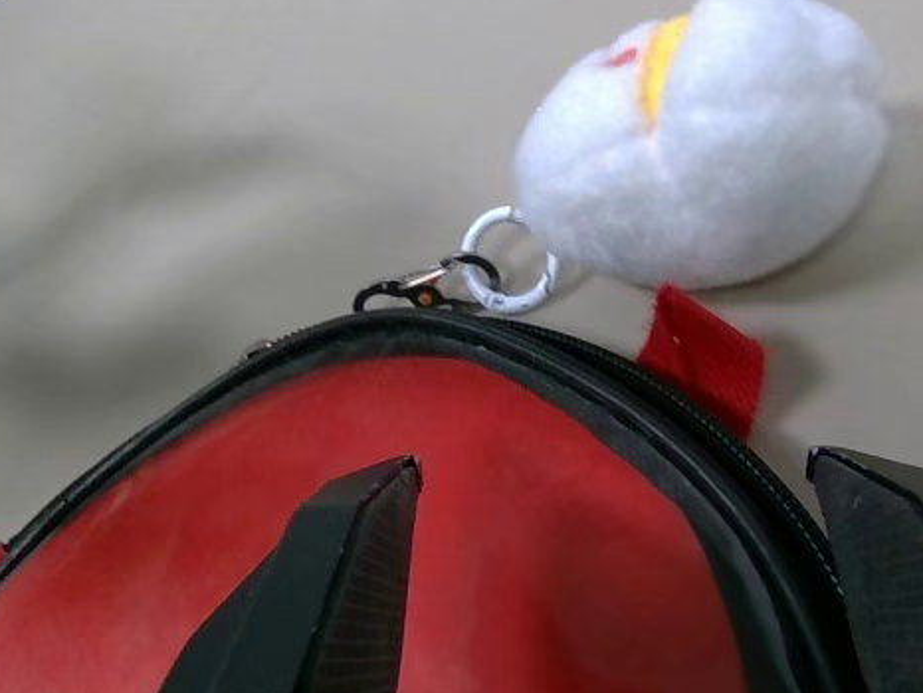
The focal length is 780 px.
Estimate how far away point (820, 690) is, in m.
0.090
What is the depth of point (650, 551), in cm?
11.0
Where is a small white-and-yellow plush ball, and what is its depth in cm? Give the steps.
Location: (708, 147)
Endpoints: (535, 233), (875, 63)
Span in pixels = √((875 - 535)² + (233 - 63)²) = 380 px
Real span ≈ 6.7 cm
Distance from the camera = focal length × real span / span in pixels = 780 × 6.7 / 380 = 13.8 cm
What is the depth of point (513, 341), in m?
0.142
